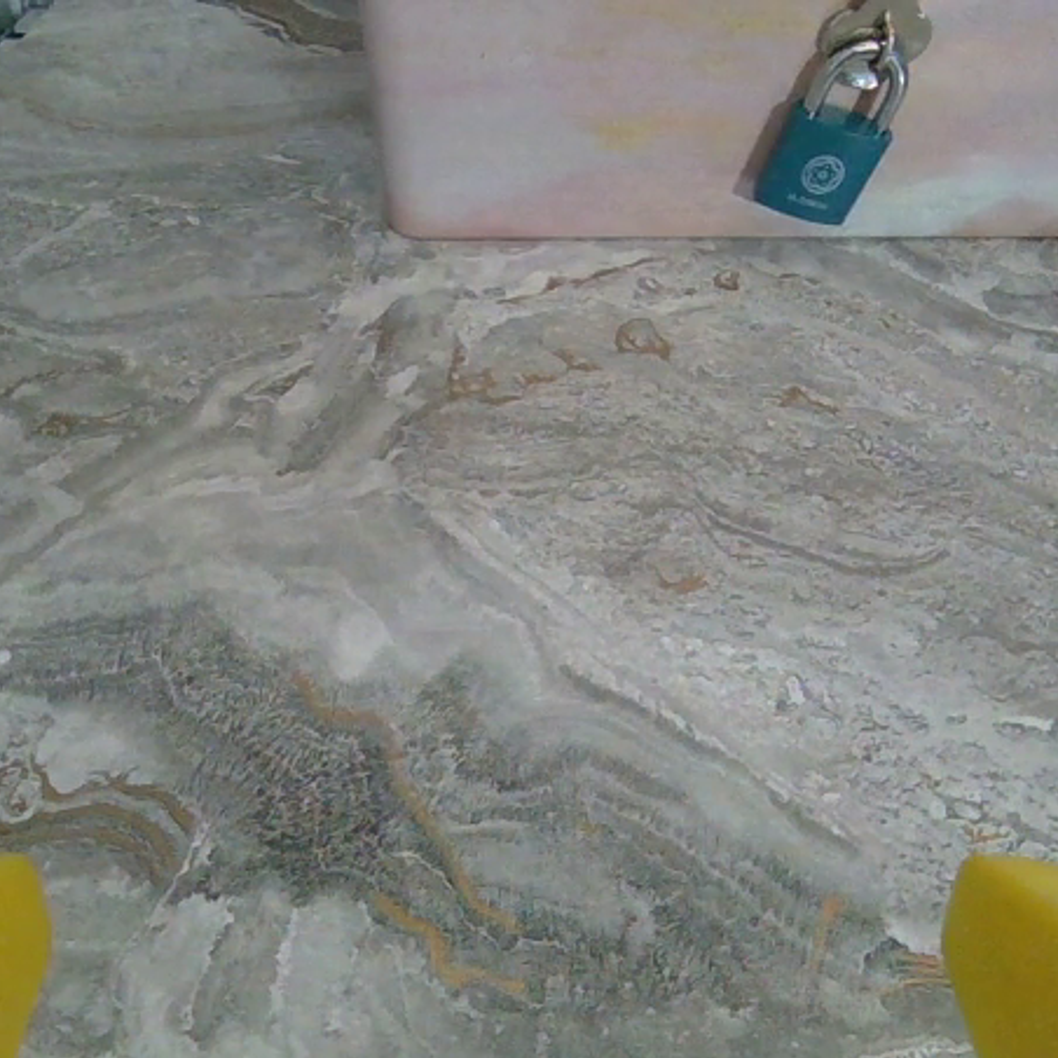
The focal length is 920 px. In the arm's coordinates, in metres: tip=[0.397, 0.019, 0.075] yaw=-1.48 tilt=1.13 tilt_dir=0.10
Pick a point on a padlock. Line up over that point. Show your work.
Padlock: pixel (829, 150)
Going straight down, the gripper lands at: (503, 1038)
Gap right in the picture ≈ 0.082 m
Gap up in the picture ≈ 0.185 m
Picture right, in the arm's axes = (cos(yaw), sin(yaw)) = (cos(-1.48), sin(-1.48)) = (0.091, -0.996)
Picture up, in the arm's axes = (-sin(yaw), cos(yaw)) = (0.996, 0.091)
Move = gap right * picture right + gap up * picture up = 0.082 * (0.091, -0.996) + 0.185 * (0.996, 0.091) = (0.192, -0.065) m
Goal = tip + move = (0.397, 0.019) + (0.192, -0.065) = (0.589, -0.046) m
Distance to move = sqrt(0.192^2 + (-0.065)^2) = 0.203 m
Lined up already (within 0.02 m)? 0.203 >= 0.02, so no
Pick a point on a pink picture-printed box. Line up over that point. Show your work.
Pink picture-printed box: pixel (539, 118)
Going straight down, the gripper lands at: (503, 1038)
Gap right in the picture ≈ 0.013 m
Gap up in the picture ≈ 0.199 m
Picture right, in the arm's axes = (cos(yaw), sin(yaw)) = (cos(-1.48), sin(-1.48)) = (0.091, -0.996)
Picture up, in the arm's axes = (-sin(yaw), cos(yaw)) = (0.996, 0.091)
Move = gap right * picture right + gap up * picture up = 0.013 * (0.091, -0.996) + 0.199 * (0.996, 0.091) = (0.199, 0.005) m
Goal = tip + move = (0.397, 0.019) + (0.199, 0.005) = (0.596, 0.024) m
Distance to move = sqrt(0.199^2 + 0.005^2) = 0.199 m
Lined up already (within 0.02 m)? 0.199 >= 0.02, so no
